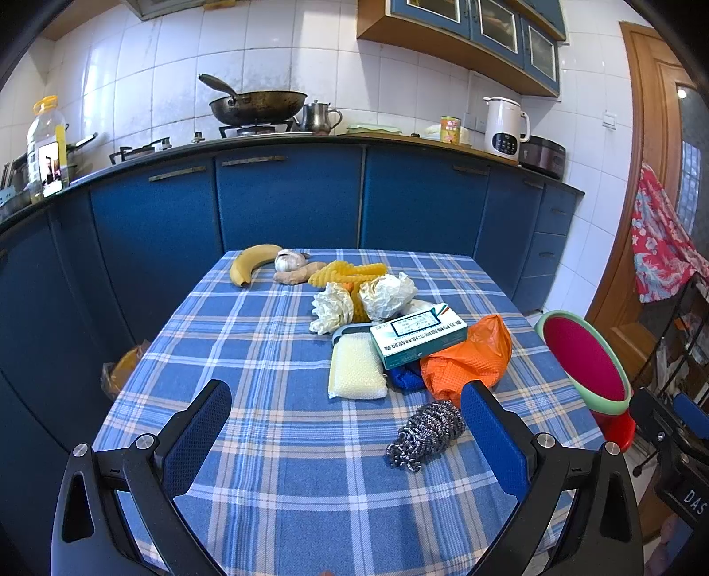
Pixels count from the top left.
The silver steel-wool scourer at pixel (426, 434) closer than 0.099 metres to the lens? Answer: no
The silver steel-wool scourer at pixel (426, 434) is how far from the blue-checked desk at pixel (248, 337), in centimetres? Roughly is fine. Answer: 24 centimetres
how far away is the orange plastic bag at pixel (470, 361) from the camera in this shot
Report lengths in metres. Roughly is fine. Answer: 0.24 metres
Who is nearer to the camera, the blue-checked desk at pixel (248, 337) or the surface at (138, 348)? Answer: the blue-checked desk at pixel (248, 337)
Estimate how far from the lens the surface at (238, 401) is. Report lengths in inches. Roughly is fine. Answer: 10 inches
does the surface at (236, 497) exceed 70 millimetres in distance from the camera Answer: yes
